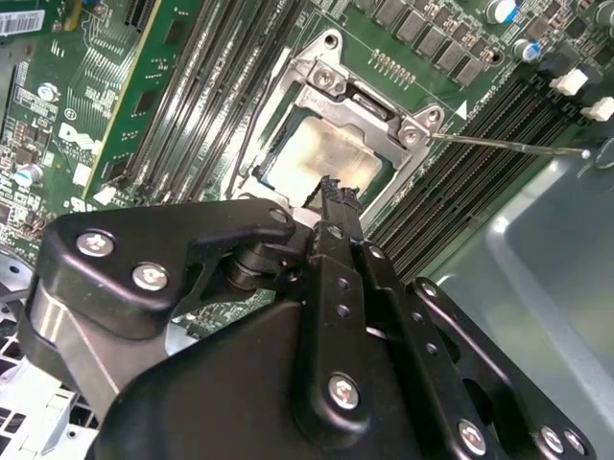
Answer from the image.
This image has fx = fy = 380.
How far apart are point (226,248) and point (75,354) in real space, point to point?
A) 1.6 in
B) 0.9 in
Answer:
A
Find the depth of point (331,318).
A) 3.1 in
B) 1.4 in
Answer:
A
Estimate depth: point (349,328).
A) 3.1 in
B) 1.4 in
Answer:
A
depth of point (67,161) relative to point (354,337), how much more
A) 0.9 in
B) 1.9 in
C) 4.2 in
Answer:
C
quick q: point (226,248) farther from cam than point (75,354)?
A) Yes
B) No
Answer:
A
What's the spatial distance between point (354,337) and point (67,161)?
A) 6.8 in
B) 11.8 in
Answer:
A
